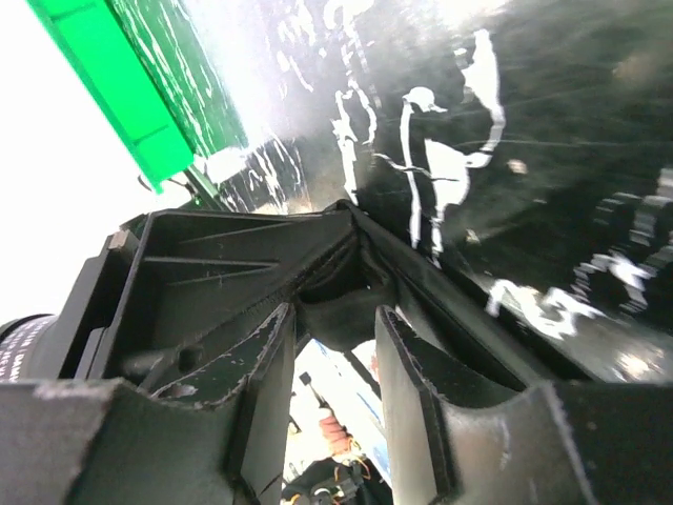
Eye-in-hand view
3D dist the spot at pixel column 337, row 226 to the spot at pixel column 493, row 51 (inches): 3.9
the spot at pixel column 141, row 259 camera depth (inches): 5.9
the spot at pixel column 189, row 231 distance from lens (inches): 6.6
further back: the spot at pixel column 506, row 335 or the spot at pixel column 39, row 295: spot at pixel column 39, row 295
